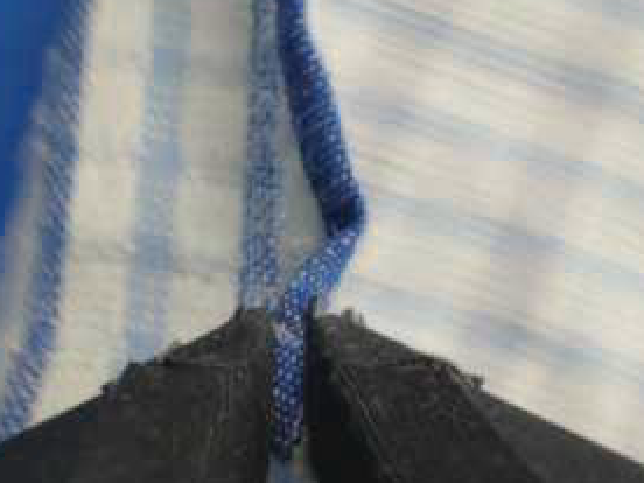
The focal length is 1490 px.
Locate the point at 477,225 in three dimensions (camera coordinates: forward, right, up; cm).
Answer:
(22.1, 2.3, 0.2)

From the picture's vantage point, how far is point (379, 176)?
0.723ft

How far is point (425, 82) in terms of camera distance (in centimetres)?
22.5

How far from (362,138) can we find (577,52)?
0.036 meters

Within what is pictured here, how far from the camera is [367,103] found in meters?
0.222

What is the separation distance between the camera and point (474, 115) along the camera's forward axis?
0.225 m

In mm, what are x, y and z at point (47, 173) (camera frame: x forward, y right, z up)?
(216, -40, 10)

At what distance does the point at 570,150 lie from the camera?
22.5 centimetres

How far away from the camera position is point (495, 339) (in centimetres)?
21.8

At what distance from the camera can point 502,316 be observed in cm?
21.8

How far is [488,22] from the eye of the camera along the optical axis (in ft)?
0.750

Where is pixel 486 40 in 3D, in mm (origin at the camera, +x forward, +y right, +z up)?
(228, 25, 30)

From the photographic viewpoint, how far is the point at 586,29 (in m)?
0.230
